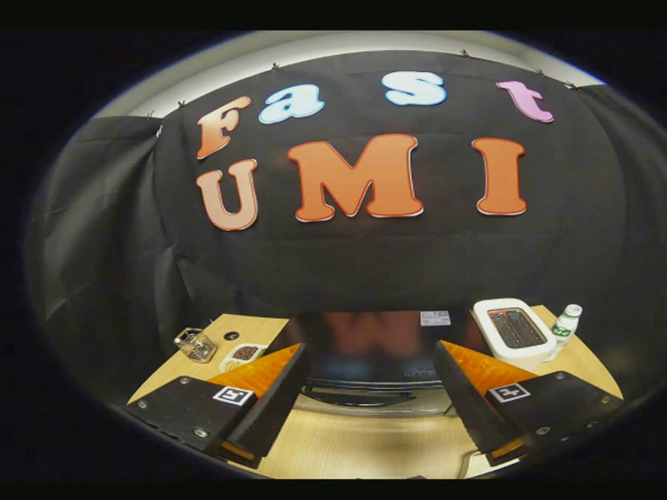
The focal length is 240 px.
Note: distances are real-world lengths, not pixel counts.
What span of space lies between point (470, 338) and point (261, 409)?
0.36m

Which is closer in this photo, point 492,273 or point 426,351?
point 426,351

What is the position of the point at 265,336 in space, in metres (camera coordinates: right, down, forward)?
(-0.245, 0.334, 0.756)

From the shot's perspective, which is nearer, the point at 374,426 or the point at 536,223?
the point at 374,426

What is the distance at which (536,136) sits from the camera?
1.500 ft

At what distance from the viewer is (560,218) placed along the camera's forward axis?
51.0 cm

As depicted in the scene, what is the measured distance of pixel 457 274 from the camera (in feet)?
2.21

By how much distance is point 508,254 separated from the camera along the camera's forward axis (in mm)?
605

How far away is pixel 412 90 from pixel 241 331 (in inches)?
42.20

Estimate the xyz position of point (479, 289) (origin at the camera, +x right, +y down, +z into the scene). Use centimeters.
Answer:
(47.4, 14.4, 67.2)

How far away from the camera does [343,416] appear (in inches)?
14.29

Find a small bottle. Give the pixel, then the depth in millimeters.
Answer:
[564,328], 294 millimeters

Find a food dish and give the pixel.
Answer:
(243, 353)

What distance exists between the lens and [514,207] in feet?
1.81

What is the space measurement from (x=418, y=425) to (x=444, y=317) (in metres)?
0.25

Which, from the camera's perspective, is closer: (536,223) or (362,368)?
(362,368)

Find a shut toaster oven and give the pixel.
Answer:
[373,350]

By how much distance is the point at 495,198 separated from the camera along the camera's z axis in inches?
22.12

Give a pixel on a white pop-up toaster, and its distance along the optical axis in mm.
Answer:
(513, 332), 347 mm

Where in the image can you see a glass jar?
[195,344]

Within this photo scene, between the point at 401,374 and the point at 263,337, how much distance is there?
23.50 inches

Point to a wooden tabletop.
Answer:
(351, 446)

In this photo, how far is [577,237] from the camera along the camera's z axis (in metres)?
0.50
